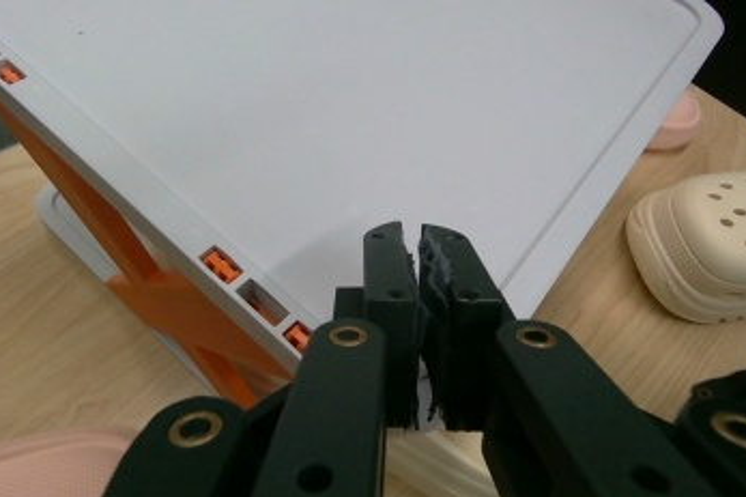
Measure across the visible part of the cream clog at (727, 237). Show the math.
Real size: about 10.3 cm
Edges: (720, 173), (736, 318)
Apparent size = sqrt((736 - 720)^2 + (318 - 173)^2) = 146 px
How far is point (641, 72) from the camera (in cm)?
17.6
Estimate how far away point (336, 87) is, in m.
0.135
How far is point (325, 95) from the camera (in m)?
0.132
